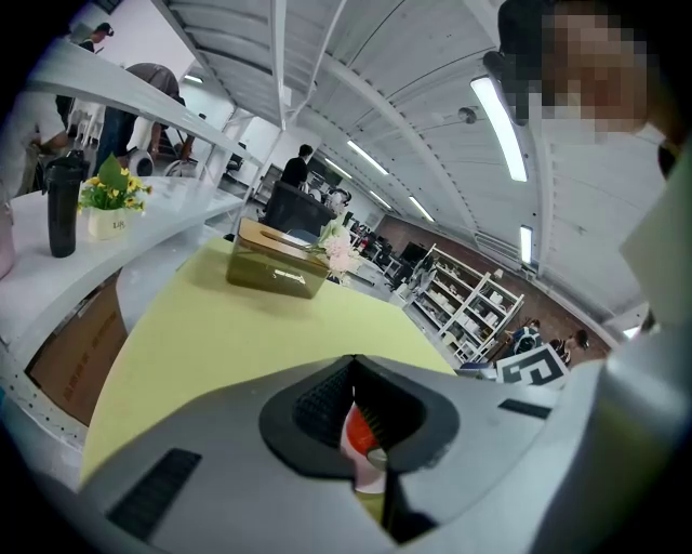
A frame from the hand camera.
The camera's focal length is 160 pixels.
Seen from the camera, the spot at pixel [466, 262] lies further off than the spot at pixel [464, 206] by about 1.03 m.
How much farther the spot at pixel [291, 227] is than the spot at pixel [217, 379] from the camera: 1.01 m.
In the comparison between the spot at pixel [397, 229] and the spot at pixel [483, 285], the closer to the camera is the spot at pixel [483, 285].
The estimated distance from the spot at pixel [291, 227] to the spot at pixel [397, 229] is 5.15 m.
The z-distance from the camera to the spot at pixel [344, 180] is 5.14 m.
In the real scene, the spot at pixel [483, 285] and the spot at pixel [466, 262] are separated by 0.94 m, point to point.
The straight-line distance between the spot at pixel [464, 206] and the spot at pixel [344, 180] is 3.84 m.
